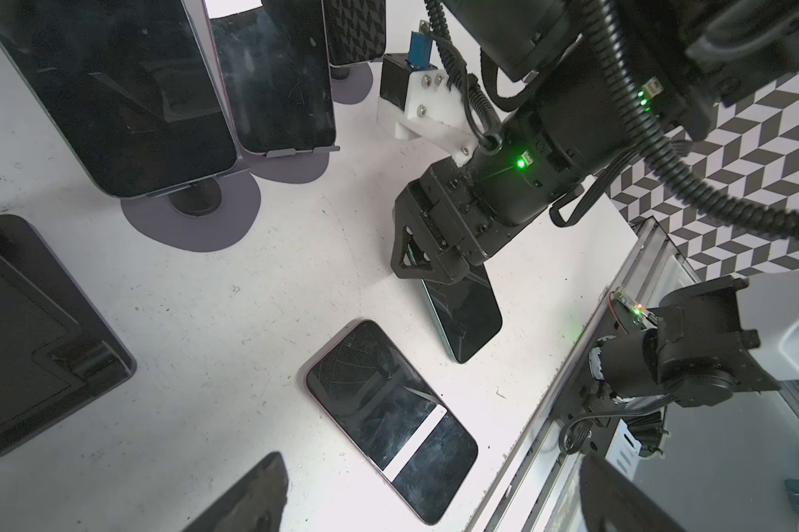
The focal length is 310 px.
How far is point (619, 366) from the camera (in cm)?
33.2
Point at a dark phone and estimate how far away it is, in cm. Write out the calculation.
Location: (271, 39)
Edges: (222, 72), (327, 60)
Size in pixels = √((327 - 222)² + (72 - 60)²) = 106 px
True size ≈ 7.0 cm
Distance = focal length · true size / size in pixels = 310 · 7.0 / 106 = 20.5 cm
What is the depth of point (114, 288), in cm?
20.4
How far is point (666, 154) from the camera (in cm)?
12.3
